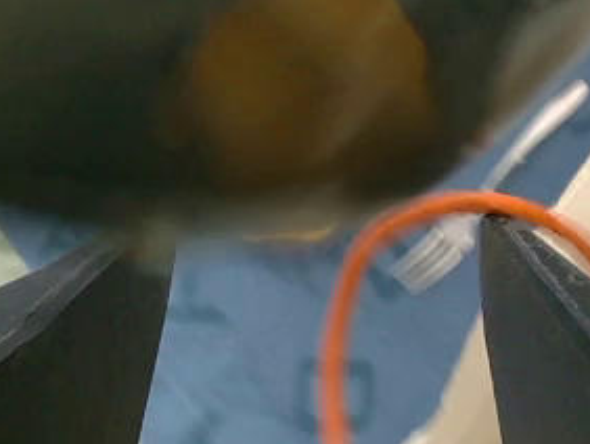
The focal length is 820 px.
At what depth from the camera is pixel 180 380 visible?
1.881ft

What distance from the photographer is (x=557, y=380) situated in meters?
0.10

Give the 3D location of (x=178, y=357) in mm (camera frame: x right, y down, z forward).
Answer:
(-78, 90, 577)

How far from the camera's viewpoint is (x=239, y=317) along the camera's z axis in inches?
22.12

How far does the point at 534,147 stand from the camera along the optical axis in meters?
0.49

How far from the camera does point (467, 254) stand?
49.7 cm

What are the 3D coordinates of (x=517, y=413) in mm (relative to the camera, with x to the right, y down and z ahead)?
(32, 27, 118)

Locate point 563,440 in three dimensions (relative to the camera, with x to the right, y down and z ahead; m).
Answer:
(0.030, 0.024, 0.092)

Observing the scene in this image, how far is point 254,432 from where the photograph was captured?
539 millimetres

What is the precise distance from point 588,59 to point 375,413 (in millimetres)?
252

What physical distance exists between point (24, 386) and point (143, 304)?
0.05 meters

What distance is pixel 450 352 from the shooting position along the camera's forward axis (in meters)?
0.49

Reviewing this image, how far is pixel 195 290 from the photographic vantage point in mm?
581

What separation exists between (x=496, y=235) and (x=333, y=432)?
0.40 metres

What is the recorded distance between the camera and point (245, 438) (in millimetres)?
540
